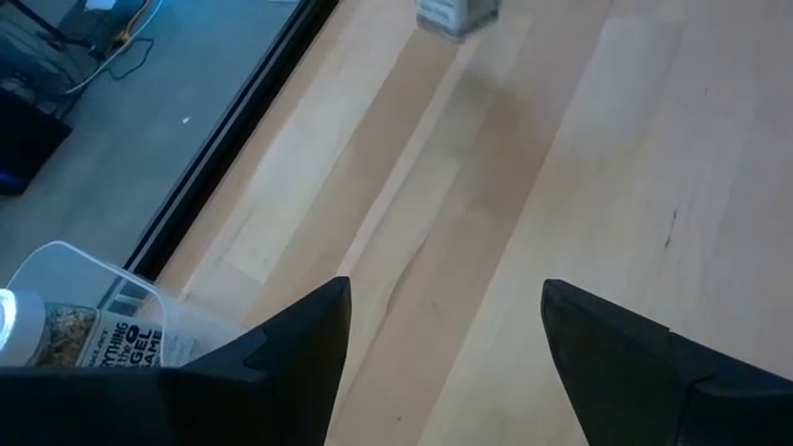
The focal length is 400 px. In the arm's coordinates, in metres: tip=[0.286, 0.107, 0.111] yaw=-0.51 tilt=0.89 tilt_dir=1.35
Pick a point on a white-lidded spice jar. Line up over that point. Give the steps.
White-lidded spice jar: pixel (65, 335)
Spot straight below the gripper: (495, 365)
Gap right in the image ≈ -0.195 m
Gap up in the image ≈ 0.010 m
Image right, in the arm's axes = (cos(yaw), sin(yaw)) = (cos(-0.51), sin(-0.51)) = (0.873, -0.488)
Image up, in the arm's axes = (-sin(yaw), cos(yaw)) = (0.488, 0.873)
Move = gap right × image right + gap up × image up = -0.195 × (0.873, -0.488) + 0.010 × (0.488, 0.873) = (-0.165, 0.104) m
Target = tip + move = (0.286, 0.107) + (-0.165, 0.104) = (0.121, 0.211) m
Distance to move = √((-0.165)² + 0.104²) = 0.195 m
Already lined up (within 0.02 m)? 0.195 ≥ 0.02, so no
